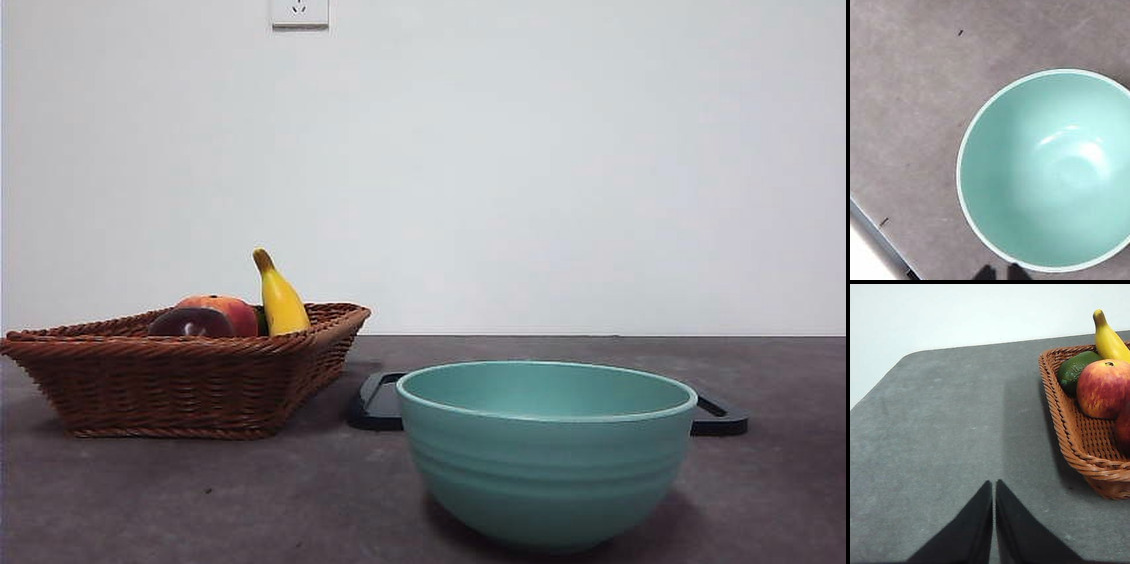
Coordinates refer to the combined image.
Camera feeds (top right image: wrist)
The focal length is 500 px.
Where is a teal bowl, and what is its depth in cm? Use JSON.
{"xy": [1060, 169], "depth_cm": 33.9}
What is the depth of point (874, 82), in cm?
40.8
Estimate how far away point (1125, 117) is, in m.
0.310
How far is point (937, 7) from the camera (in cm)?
40.9
